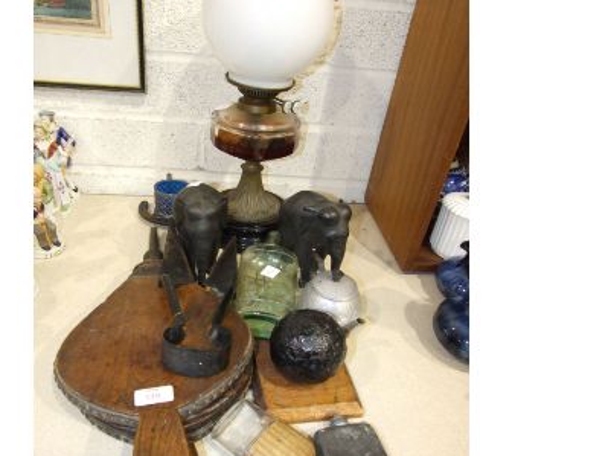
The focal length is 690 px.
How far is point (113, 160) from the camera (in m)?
1.243
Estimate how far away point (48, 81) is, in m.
1.135
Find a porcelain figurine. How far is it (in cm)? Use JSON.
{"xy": [55, 159], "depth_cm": 112.6}
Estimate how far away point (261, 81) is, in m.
0.921
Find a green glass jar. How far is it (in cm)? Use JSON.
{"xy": [265, 285], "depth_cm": 95.8}
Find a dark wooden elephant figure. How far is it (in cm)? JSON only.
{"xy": [200, 226], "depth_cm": 90.6}
